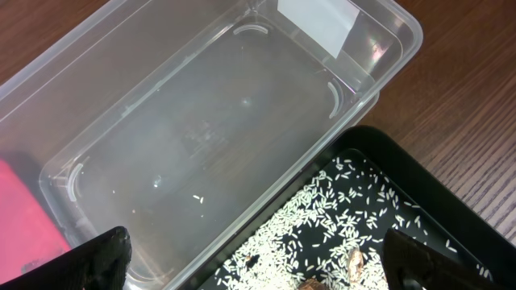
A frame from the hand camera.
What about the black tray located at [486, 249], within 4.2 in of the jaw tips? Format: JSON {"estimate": false}
